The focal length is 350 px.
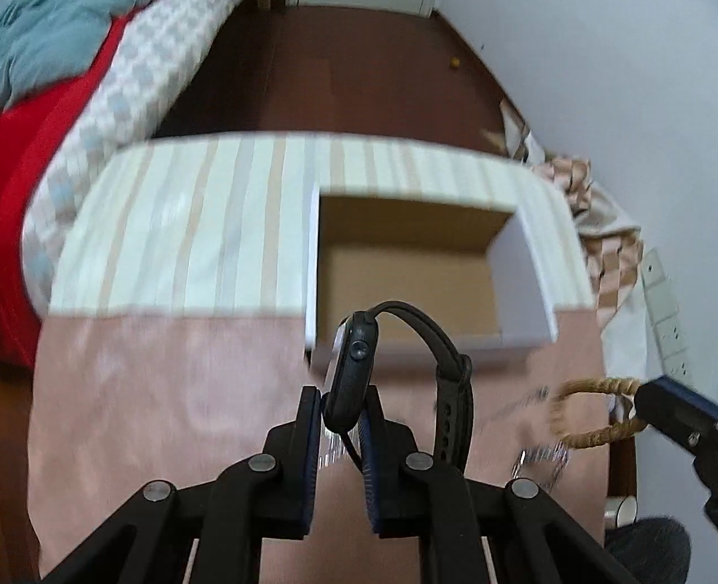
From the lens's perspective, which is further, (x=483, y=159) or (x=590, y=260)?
(x=590, y=260)

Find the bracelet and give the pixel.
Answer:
(595,411)

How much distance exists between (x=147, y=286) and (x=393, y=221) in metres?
0.227

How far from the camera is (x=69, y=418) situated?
0.668 feet

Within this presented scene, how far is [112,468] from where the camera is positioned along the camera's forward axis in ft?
0.648

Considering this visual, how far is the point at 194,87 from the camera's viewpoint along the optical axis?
3.475ft

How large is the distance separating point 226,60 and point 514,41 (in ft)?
4.055

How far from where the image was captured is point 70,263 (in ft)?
0.859

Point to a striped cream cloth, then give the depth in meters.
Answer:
(201,227), 0.301 meters

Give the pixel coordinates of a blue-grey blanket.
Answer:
(48,58)

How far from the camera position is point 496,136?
2.805 ft

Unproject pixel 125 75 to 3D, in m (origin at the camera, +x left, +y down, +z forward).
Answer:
(0.368, -0.360, 0.380)

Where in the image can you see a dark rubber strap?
(451,402)

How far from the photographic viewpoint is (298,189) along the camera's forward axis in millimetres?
335

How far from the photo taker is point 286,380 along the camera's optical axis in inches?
10.09

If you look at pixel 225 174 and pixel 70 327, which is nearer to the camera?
pixel 70 327

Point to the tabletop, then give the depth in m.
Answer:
[156,408], 0.227 m

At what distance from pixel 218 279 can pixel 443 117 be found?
3.867ft

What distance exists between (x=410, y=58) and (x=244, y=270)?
5.129 ft

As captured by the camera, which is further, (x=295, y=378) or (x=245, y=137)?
(x=245, y=137)

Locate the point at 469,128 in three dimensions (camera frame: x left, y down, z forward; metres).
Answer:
(-0.427, -0.621, 1.158)

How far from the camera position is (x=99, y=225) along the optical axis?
0.935 feet
